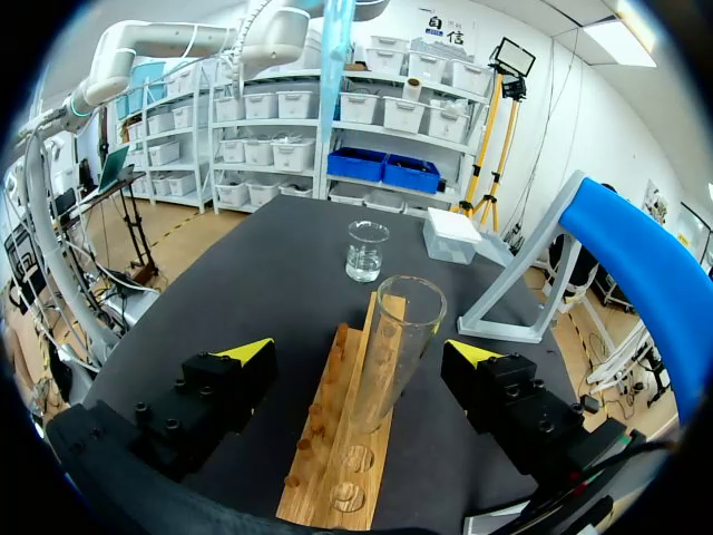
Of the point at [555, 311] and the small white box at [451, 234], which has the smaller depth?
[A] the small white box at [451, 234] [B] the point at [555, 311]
[A]
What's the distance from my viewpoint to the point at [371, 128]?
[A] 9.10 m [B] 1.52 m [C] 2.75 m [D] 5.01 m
[B]
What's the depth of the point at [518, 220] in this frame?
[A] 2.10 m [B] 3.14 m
[A]
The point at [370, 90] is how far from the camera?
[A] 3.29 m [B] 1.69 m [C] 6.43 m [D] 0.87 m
[B]
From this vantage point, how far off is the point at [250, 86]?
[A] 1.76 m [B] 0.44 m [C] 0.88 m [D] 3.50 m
[A]
